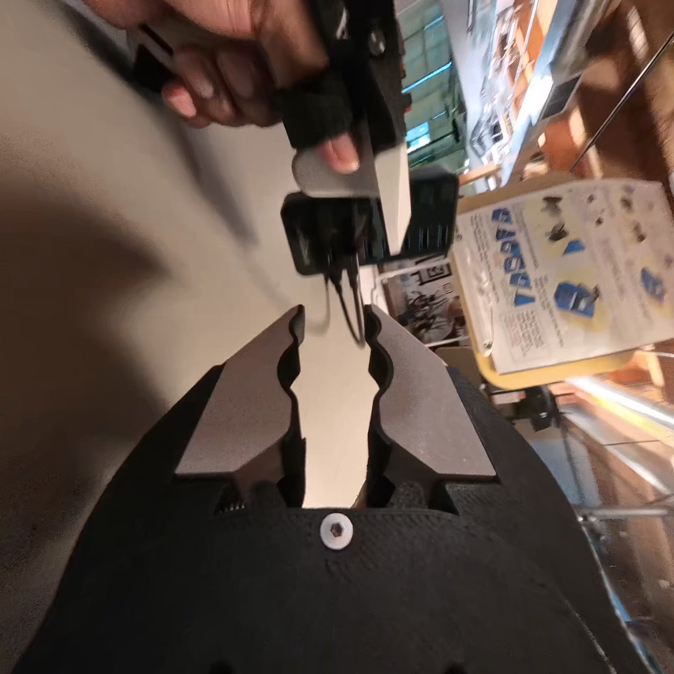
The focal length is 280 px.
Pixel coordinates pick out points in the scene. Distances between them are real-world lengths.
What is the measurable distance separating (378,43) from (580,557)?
0.511 feet

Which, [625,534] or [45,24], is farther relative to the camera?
[625,534]

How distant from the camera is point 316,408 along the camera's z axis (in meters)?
0.23

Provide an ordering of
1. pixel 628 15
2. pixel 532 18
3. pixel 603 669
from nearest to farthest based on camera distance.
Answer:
pixel 603 669
pixel 628 15
pixel 532 18

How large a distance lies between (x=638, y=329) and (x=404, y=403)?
0.58 meters

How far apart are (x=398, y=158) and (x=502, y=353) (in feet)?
1.40

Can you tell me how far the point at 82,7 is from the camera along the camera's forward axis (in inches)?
5.01

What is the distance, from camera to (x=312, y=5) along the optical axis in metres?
0.10

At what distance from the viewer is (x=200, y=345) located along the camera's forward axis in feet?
0.47

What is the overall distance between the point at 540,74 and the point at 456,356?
12.805 feet

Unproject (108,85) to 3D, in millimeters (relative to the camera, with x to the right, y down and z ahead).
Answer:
(-105, -115, 130)

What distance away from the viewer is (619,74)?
3334 millimetres

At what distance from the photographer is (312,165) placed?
0.15 meters

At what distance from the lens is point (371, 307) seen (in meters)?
0.14

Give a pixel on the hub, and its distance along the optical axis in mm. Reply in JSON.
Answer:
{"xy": [328, 233], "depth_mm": 178}

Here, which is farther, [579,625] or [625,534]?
[625,534]

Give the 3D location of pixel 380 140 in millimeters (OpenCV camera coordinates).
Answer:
(20, -88, 127)

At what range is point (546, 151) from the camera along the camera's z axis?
4.66 metres
